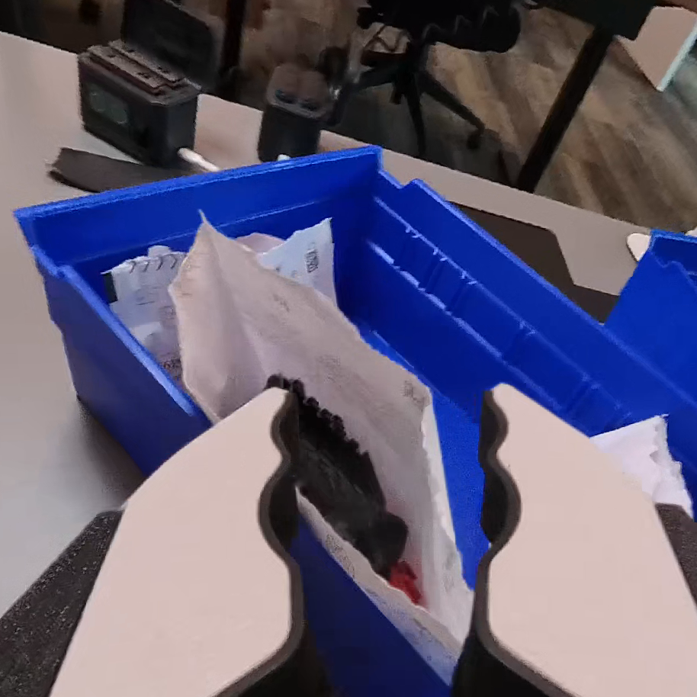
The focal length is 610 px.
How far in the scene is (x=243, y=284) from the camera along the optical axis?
0.715ft

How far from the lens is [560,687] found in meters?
0.06

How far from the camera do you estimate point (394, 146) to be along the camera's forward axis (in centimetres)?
223.2

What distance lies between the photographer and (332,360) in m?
0.20

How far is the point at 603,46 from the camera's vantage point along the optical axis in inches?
75.24

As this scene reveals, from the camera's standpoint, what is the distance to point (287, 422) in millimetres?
117

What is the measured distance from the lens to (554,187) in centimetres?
239.6

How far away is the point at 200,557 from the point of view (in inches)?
3.27

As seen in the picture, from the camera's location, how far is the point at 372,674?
0.648 feet

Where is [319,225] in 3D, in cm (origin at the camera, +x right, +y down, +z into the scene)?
(-1.3, -6.4, 35.3)
